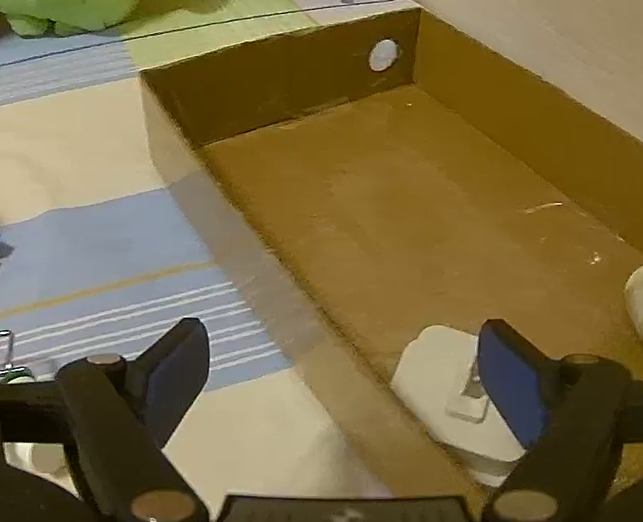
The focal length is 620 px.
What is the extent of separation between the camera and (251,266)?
25.9 cm

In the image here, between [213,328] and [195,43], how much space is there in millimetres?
304

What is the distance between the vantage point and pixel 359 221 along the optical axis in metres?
0.345

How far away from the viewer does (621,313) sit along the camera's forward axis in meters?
0.298

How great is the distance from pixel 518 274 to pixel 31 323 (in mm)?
253

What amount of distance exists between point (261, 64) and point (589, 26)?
248 mm

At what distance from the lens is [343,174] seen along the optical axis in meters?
0.373

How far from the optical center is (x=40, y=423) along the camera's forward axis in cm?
9.1

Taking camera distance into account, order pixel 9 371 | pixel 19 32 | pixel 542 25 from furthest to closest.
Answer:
pixel 19 32 > pixel 542 25 > pixel 9 371

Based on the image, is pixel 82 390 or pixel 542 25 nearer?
pixel 82 390

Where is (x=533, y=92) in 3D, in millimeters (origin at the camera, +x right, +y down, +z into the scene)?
(131, -102, 355)

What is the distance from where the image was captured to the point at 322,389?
25.2 centimetres

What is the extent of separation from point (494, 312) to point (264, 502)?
25.2cm

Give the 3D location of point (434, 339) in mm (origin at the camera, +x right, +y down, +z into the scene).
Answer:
(46, 33, 249)

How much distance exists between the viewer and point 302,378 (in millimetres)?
269

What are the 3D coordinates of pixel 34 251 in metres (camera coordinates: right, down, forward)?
(-0.159, -0.001, 0.318)

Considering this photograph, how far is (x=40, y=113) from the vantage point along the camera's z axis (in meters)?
0.414

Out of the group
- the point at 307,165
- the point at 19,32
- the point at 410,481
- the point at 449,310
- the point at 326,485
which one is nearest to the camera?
the point at 410,481

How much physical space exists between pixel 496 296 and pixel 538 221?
0.229 ft

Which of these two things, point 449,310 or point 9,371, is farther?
point 449,310

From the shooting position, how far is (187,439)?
0.812 feet

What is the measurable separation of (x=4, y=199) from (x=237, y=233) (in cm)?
18.6

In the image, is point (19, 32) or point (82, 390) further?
point (19, 32)
